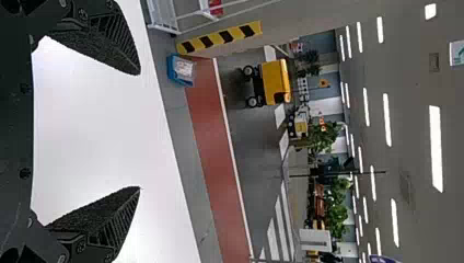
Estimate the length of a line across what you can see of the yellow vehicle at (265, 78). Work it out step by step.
Physical size ≈ 67.8 cm
Endpoints: (263, 64), (269, 104)
Apparent size = sqrt((269 - 263)^2 + (104 - 64)^2) = 40 px
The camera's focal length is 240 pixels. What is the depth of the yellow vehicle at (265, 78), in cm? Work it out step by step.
Distance from the camera = focal length * physical size / apparent size = 240 * 67.8 / 40 = 406.8 cm
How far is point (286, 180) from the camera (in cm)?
677.3
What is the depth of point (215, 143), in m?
2.764
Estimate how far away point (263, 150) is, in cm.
492.6
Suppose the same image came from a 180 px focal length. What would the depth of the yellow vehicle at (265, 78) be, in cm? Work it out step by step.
Distance from the camera = focal length * physical size / apparent size = 180 * 67.8 / 40 = 305.1 cm
